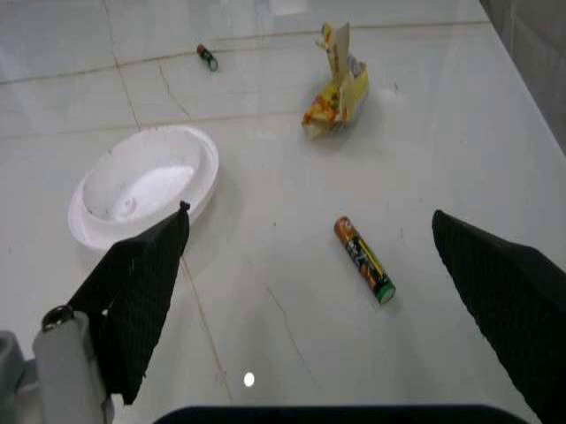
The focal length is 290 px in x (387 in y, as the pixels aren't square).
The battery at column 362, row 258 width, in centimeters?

1.2 centimeters

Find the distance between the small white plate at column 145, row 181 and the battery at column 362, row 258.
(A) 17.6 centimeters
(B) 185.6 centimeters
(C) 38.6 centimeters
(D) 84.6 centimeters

A

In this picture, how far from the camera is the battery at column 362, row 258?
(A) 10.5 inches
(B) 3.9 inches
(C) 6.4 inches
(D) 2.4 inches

C

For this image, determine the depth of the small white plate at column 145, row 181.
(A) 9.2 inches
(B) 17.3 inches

A

